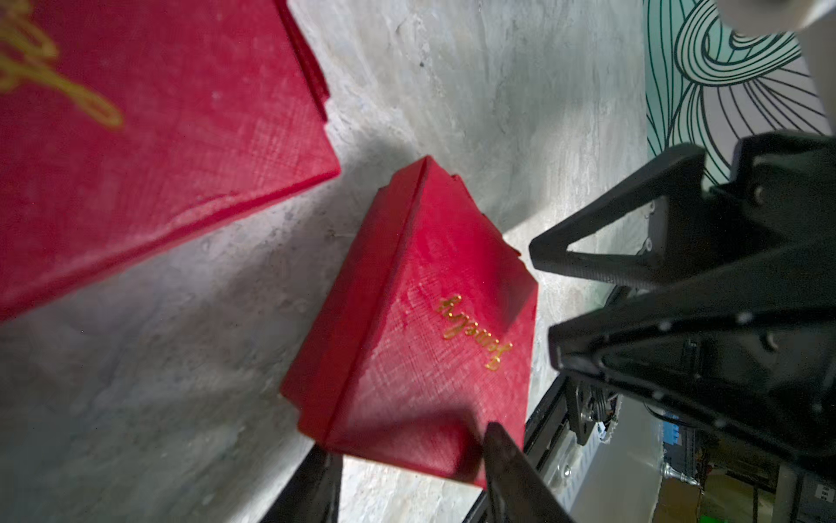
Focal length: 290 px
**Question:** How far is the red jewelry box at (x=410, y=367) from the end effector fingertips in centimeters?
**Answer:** 2.4 cm.

